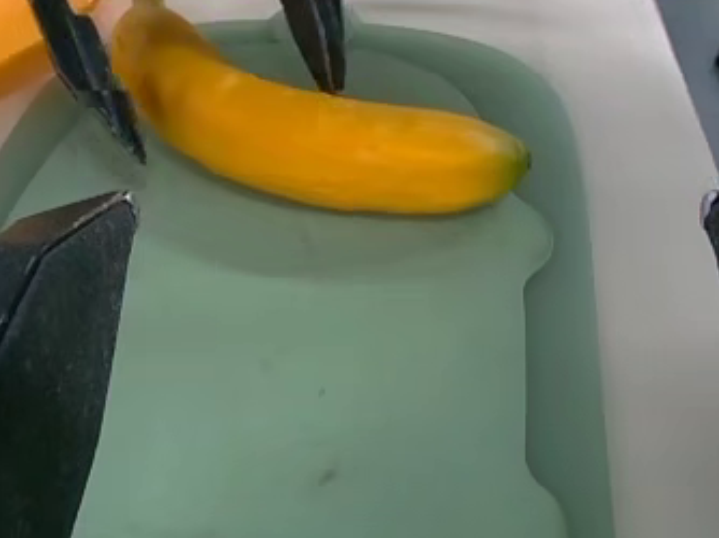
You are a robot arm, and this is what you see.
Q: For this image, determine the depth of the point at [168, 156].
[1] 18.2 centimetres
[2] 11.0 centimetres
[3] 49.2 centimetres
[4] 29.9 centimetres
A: [4]
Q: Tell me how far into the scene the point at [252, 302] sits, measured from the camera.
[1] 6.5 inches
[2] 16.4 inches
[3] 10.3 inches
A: [3]
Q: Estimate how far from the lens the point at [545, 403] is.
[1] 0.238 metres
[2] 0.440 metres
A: [1]
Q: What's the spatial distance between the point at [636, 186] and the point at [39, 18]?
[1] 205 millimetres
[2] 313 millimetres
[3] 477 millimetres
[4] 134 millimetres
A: [1]
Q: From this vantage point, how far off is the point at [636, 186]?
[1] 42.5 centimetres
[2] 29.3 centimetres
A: [2]
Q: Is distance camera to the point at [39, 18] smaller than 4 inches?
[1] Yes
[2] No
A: [2]
